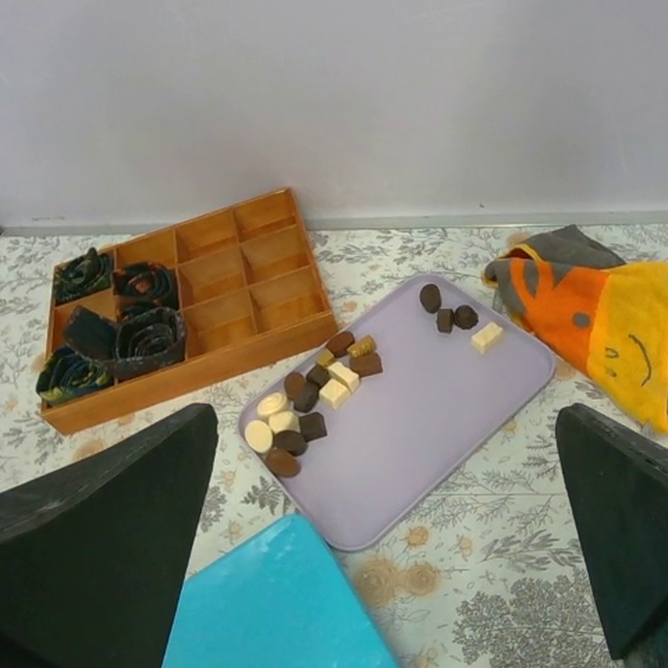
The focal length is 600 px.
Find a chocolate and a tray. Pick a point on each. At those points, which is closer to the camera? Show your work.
Chocolate: pixel (430, 295), depth ~ 71.2 cm
Tray: pixel (422, 411), depth ~ 63.8 cm
Comparison: 63.8 < 71.2
Closer: tray
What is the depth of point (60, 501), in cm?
8.4
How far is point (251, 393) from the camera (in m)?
0.69
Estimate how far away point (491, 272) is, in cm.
70.3
